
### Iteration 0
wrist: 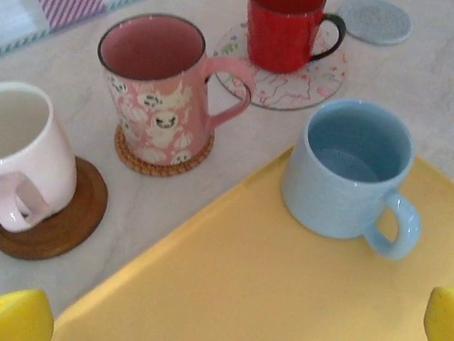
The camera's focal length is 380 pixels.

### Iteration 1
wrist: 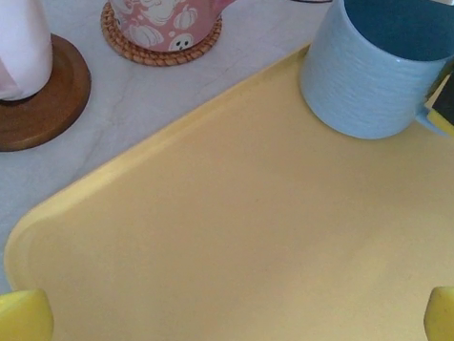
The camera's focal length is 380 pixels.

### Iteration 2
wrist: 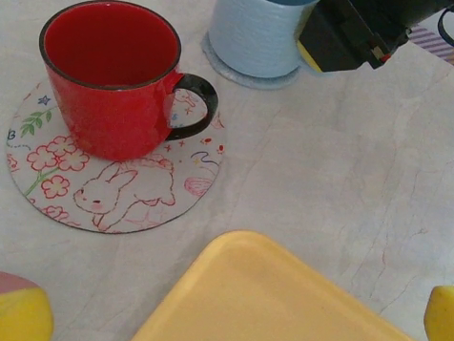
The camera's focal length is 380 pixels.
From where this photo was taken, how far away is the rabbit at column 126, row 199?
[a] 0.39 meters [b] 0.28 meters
b
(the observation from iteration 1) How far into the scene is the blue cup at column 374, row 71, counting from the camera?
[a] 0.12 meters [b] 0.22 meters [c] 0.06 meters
b
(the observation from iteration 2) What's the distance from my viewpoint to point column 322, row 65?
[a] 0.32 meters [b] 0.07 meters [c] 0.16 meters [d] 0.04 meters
a
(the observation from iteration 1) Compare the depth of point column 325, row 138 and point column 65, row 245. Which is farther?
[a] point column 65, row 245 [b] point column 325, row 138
b
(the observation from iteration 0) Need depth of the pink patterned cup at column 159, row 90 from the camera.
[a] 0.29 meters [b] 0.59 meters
a
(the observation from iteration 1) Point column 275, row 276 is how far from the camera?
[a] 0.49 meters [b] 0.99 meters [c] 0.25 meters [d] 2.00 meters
c
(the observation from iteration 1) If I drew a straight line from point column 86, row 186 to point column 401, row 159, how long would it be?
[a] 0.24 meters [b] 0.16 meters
a
